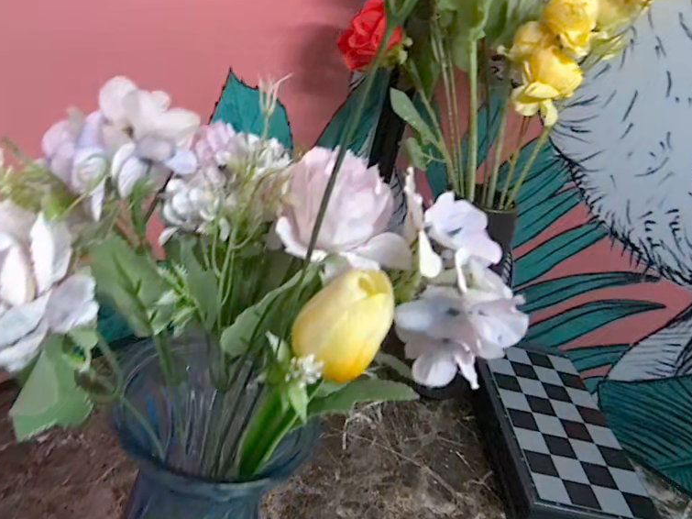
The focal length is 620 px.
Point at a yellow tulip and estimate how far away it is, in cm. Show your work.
Pixel: (343, 322)
Endpoints: (317, 360), (384, 274)
Size in the image = sqrt((384 - 317)^2 + (360 - 274)^2) = 109 px
Physical size ≈ 3.9 cm
Depth = focal length * physical size / size in the image = 620 * 3.9 / 109 = 22.2 cm
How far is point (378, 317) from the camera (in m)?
0.227
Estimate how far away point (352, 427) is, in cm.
62.1
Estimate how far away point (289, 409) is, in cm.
26.5
